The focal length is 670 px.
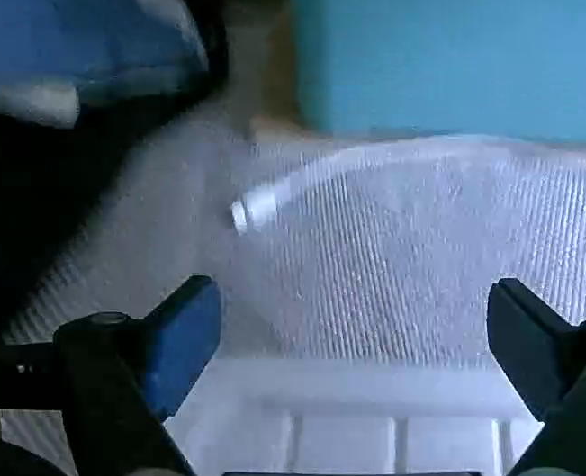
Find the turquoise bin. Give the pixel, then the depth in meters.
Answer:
(498, 10), 0.285 meters

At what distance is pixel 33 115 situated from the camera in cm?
35.0

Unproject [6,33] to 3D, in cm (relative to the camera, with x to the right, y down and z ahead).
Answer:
(-16.9, -11.2, 35.3)

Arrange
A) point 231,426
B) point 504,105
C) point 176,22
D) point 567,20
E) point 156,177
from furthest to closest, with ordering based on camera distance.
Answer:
point 176,22 → point 156,177 → point 504,105 → point 567,20 → point 231,426

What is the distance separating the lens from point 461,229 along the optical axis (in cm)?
35.2

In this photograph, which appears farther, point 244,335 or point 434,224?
point 434,224

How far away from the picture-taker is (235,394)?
0.269 metres

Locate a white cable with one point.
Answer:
[258,207]

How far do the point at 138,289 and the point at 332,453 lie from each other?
4.97 inches

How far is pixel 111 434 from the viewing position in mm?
74

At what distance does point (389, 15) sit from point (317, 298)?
13.6cm

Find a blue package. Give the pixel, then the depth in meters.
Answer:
(47, 20), 0.375 meters

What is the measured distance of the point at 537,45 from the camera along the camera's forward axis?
295 millimetres

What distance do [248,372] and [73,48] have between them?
221 millimetres

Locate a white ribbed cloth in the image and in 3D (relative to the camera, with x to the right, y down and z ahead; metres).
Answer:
(452, 244), at (0.082, 0.004, 0.344)

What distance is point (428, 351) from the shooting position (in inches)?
11.37

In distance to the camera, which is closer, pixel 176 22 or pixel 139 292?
pixel 139 292

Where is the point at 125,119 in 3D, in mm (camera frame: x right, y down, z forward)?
(-97, -66, 376)

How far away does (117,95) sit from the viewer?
0.381 meters

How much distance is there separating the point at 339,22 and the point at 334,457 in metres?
0.193

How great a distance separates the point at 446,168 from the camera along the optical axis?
1.195ft
